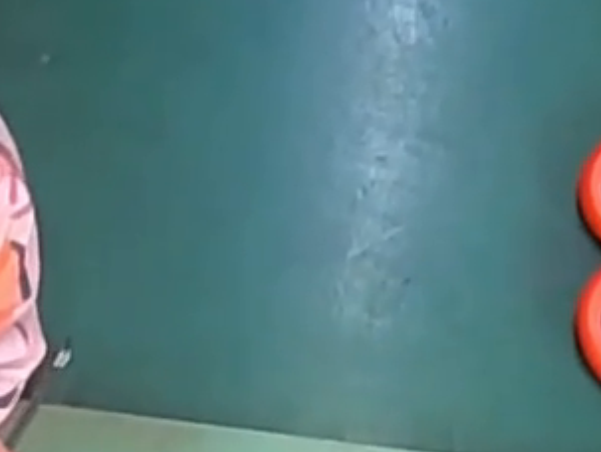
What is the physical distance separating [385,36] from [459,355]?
0.088m

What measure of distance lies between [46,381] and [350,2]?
0.405 feet

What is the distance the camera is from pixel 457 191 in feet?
0.911

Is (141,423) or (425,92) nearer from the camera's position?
(141,423)

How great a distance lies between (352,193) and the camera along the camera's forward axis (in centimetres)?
27.7

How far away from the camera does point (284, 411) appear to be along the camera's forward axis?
255 millimetres

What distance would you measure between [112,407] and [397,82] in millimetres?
107

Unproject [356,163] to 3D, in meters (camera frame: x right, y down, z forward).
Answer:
(0.014, -0.016, 0.280)

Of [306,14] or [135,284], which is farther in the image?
[306,14]

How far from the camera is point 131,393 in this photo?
10.13 inches

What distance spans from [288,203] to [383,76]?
0.140ft

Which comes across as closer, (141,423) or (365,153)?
(141,423)

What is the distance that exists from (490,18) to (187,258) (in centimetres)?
10.4

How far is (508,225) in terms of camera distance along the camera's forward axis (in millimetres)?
274

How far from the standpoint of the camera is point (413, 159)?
0.921 ft

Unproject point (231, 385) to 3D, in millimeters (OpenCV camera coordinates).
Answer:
(-16, 36, 258)

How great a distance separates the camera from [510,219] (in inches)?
10.81

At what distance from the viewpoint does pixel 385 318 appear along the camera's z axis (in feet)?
0.870

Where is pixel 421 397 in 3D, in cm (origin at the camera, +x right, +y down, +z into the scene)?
(2.7, 3.9, 25.6)

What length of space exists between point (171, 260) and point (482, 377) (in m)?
0.079

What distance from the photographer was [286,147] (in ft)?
0.932
